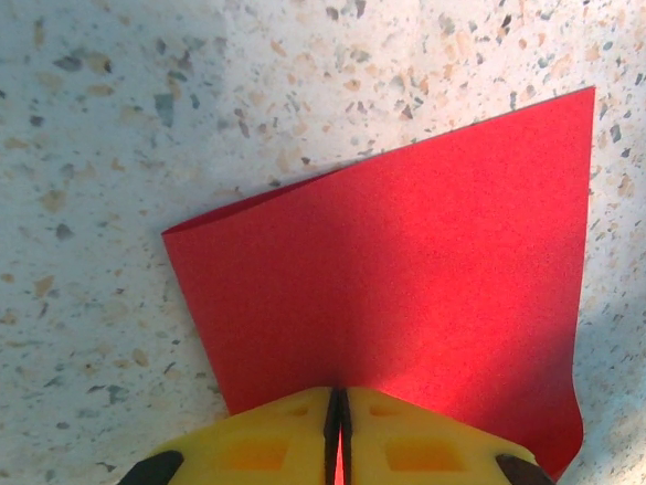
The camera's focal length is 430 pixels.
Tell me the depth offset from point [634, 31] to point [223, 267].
Approx. -2 centimeters
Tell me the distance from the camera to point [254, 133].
Approx. 7 centimeters
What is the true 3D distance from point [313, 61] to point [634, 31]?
Approx. 8 centimeters
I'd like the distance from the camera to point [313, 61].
Approx. 7 centimeters
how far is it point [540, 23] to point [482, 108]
Approx. 2 centimeters
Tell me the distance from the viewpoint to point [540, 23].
Approx. 8 centimeters
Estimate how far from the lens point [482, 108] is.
Approx. 8 centimeters
